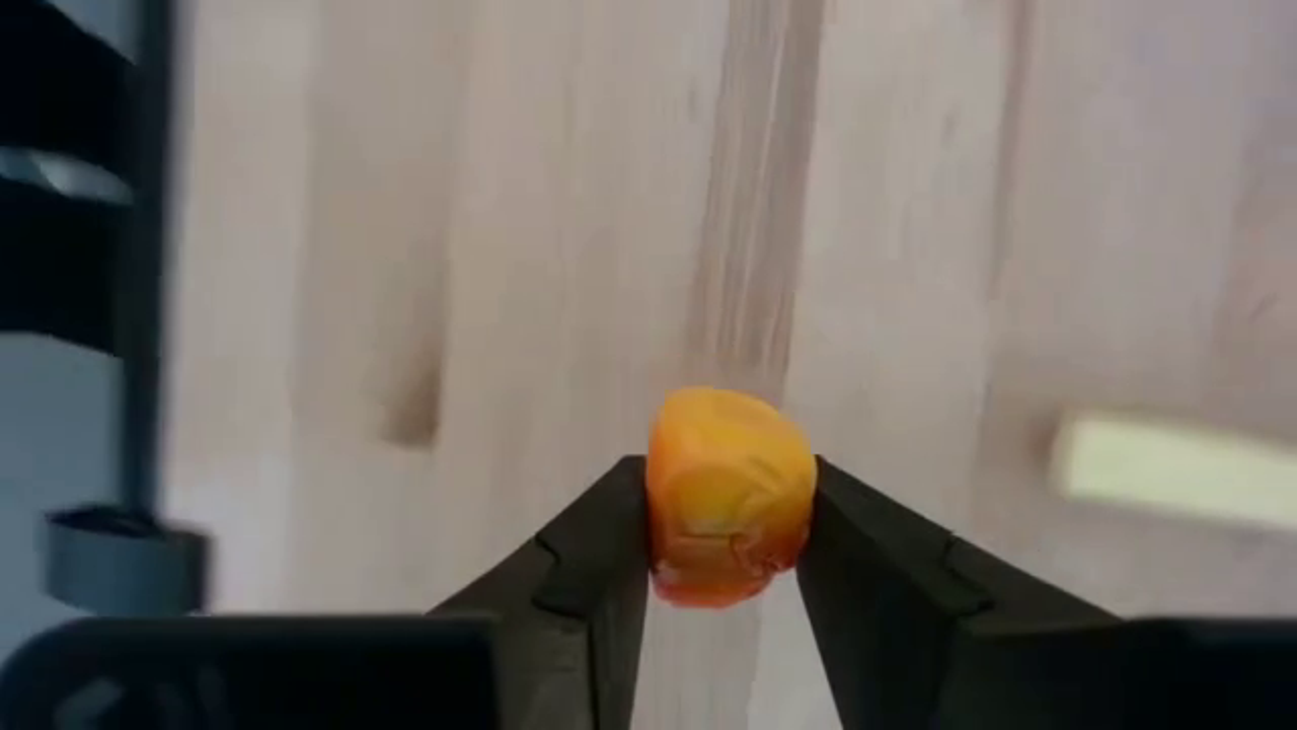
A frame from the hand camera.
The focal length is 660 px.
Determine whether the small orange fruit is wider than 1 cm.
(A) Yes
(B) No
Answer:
A
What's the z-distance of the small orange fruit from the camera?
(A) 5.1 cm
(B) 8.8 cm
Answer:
B
